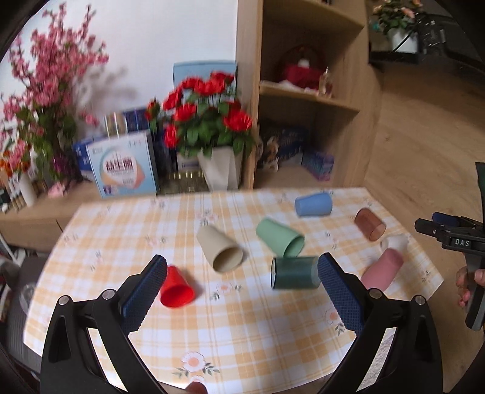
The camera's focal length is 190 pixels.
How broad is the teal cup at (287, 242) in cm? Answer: 6.3
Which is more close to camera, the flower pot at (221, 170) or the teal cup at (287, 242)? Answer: teal cup
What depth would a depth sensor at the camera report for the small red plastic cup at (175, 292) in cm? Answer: 31.5
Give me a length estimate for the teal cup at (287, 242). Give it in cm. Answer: 12.1
